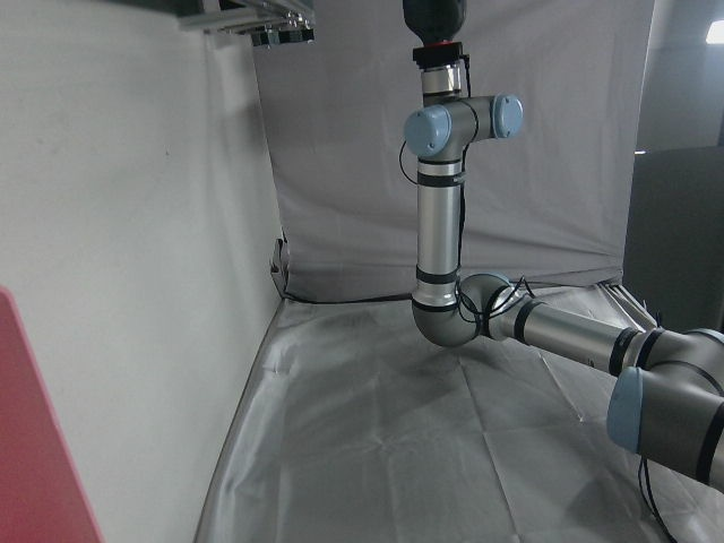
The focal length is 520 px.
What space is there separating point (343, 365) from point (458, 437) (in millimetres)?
316

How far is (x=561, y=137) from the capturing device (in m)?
1.302

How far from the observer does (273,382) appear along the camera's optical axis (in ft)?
3.541

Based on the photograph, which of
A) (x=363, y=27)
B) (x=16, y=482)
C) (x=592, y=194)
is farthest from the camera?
(x=592, y=194)

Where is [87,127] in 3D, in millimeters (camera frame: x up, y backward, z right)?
(157, -570, -302)

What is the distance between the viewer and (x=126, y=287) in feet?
2.049

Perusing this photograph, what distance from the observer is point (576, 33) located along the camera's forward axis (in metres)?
1.212

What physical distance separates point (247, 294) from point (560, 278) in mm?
867

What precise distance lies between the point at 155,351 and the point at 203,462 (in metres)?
0.233

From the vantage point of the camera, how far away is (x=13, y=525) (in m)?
0.340

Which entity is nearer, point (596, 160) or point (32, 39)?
point (32, 39)

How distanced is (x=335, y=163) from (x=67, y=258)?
2.988 ft

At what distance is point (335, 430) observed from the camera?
0.969 m

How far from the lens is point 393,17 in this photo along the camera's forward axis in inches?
47.76

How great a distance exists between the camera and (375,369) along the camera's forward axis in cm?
113.5

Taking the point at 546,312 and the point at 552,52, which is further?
the point at 552,52

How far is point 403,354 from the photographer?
3.880 feet

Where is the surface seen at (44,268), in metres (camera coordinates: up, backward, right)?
(0.002, -0.487, -0.299)

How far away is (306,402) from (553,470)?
1.544 ft

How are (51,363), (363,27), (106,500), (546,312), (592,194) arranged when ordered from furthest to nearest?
(592,194)
(363,27)
(546,312)
(106,500)
(51,363)

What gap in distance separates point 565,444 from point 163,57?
2.965ft

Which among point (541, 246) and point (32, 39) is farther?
point (541, 246)

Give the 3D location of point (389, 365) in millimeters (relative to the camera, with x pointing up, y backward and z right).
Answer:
(-209, -1147, 56)
